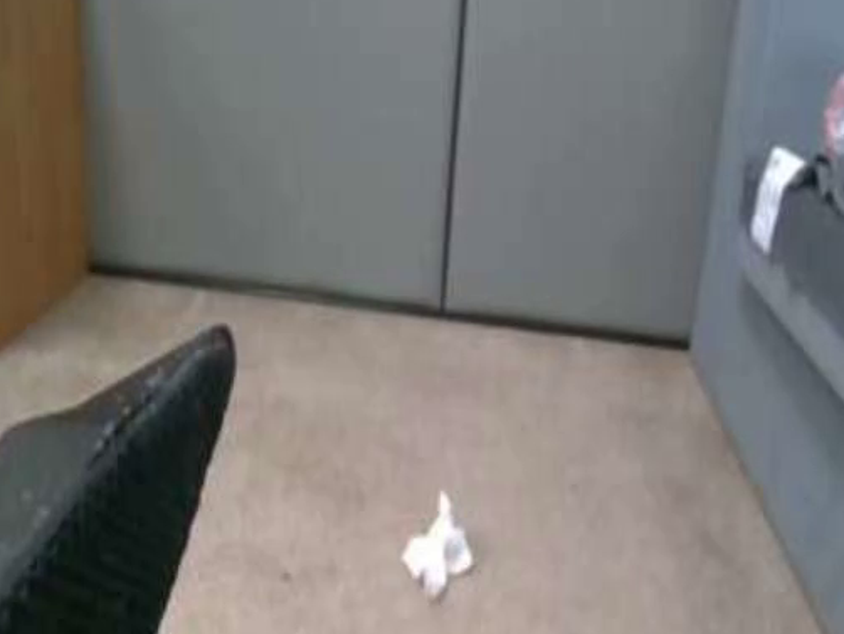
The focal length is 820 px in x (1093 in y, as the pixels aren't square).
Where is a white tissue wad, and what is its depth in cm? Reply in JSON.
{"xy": [437, 549], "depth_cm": 82.1}
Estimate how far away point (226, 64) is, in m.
1.258
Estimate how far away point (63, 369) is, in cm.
99.6
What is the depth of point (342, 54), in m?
1.268
